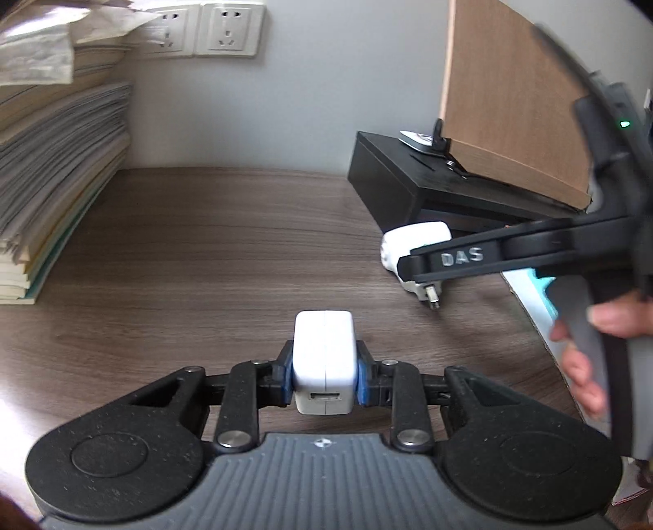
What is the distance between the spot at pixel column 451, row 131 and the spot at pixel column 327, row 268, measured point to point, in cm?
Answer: approximately 22.7 cm
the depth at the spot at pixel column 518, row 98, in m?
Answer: approximately 0.303 m
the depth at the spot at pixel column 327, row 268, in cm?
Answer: approximately 27.1 cm
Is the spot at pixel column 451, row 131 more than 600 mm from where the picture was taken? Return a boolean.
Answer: false
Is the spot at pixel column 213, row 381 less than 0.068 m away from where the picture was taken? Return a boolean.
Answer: false
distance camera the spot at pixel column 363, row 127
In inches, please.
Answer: approximately 16.8 in
